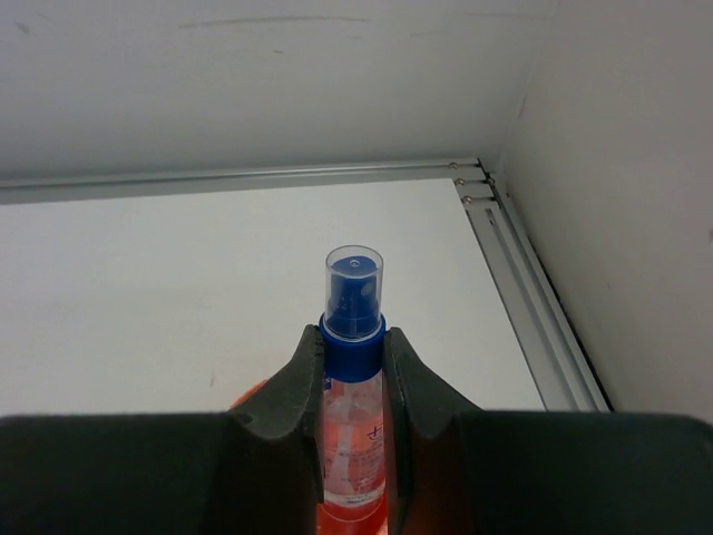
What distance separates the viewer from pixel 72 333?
36.6 centimetres

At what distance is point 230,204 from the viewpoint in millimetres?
463

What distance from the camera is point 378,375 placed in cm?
13.8

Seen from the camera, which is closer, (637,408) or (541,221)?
(637,408)

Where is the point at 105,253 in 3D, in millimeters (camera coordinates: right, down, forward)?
(-245, -16, 414)

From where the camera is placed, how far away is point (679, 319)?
346mm

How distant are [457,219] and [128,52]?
363mm

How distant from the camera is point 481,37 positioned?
452mm

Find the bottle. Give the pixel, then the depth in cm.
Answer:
[354,380], 13.6 cm

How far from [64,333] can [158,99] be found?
0.25 metres

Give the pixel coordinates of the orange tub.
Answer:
(333,523)

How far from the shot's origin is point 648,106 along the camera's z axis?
1.156 ft

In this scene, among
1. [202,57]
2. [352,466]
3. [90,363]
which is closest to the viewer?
[352,466]

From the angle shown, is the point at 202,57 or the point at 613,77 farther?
the point at 202,57

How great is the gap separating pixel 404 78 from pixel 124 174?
33.5 centimetres

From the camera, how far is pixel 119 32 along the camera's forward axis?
0.39 meters

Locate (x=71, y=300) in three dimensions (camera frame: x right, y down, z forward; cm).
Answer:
(-25.6, 2.6, 38.2)

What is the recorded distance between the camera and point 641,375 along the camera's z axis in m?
0.39

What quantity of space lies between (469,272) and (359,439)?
31.8 centimetres
